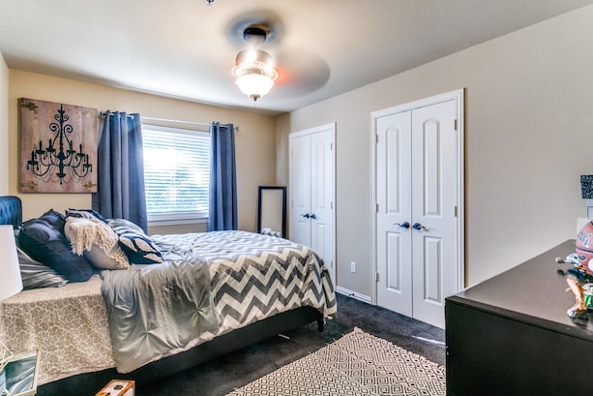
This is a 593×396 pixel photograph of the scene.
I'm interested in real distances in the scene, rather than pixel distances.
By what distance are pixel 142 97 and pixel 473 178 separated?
379 cm

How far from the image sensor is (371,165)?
339 centimetres

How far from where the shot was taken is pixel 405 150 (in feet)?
10.1

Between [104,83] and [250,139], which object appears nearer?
[104,83]

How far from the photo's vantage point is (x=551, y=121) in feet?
7.06

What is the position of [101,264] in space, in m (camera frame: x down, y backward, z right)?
(0.44, -1.93, -1.29)

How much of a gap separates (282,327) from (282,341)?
0.61 ft

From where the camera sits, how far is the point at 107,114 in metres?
3.32

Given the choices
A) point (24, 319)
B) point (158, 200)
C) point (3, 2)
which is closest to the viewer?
point (24, 319)

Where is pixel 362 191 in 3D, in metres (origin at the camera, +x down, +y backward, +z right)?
(-0.08, -3.53, 0.79)

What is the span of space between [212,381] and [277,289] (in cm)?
77

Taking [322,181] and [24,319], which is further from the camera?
[322,181]

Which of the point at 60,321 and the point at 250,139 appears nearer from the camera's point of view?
the point at 60,321

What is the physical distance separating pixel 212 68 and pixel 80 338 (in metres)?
2.46

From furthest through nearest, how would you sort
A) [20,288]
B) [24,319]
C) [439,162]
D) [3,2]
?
1. [439,162]
2. [3,2]
3. [24,319]
4. [20,288]

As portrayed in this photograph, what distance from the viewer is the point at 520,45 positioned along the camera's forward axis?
2280mm

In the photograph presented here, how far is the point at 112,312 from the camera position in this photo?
1.71 meters

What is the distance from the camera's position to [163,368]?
1.92 metres

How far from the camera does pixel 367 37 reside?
2.33 m

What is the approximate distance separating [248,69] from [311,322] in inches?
92.1

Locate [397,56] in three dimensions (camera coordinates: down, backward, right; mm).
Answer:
(-1303, -2690, 926)

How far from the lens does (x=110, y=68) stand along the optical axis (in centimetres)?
287

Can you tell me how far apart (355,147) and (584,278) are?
2677 millimetres
